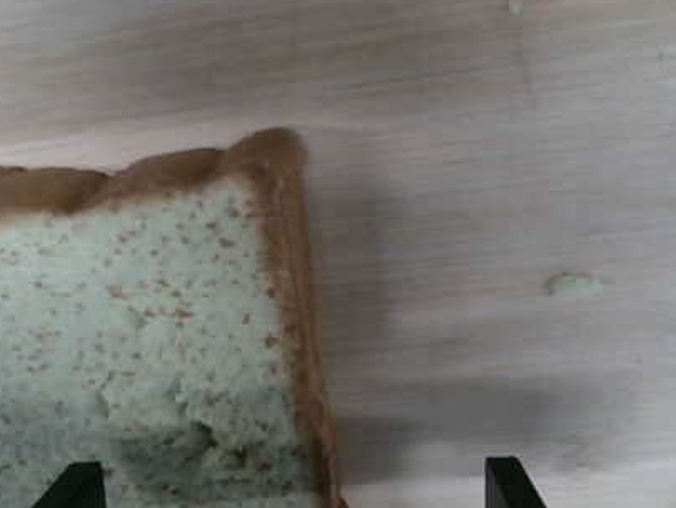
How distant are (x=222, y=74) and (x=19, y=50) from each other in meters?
0.042

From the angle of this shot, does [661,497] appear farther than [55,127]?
Yes

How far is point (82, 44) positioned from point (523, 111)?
0.090 m

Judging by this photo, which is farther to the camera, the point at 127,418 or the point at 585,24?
the point at 127,418

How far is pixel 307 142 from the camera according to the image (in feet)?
0.444

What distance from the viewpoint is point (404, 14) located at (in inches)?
4.80

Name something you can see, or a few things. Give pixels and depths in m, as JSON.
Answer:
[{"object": "slice", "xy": [52, 365], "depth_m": 0.145}]

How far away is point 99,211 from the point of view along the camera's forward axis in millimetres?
127

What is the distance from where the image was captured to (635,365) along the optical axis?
0.154 metres

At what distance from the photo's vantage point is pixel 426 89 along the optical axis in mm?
128

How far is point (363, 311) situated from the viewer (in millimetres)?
154

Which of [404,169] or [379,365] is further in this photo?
[379,365]

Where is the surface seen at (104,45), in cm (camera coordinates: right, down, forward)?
(-4.7, -4.2, 12.9)

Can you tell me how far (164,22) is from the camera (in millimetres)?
126

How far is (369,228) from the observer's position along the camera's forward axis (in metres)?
0.143

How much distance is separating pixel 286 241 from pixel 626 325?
8.2 cm

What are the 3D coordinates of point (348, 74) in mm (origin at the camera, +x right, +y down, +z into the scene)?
(2, -36, 128)
